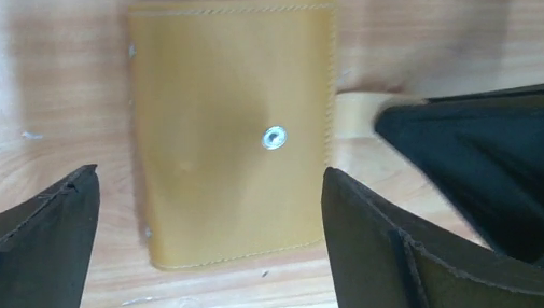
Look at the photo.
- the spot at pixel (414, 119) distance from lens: 19.6 cm
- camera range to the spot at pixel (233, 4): 16.1 cm
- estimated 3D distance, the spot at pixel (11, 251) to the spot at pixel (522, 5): 24.1 cm
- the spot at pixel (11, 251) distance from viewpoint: 7.9 cm
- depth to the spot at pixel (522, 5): 23.1 cm
